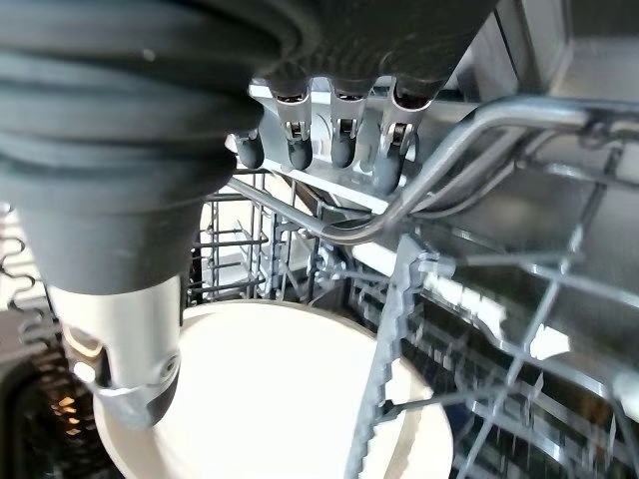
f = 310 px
Looking through the camera, the surface at [501, 139] is about 138 mm away.
The camera is separated from the surface at [179, 317] by 90 mm.
The distance from the camera to the surface at [352, 39] is 67 mm.
Measured in 3D, the distance from the surface at [252, 127] to the surface at [578, 127] is 89 mm.
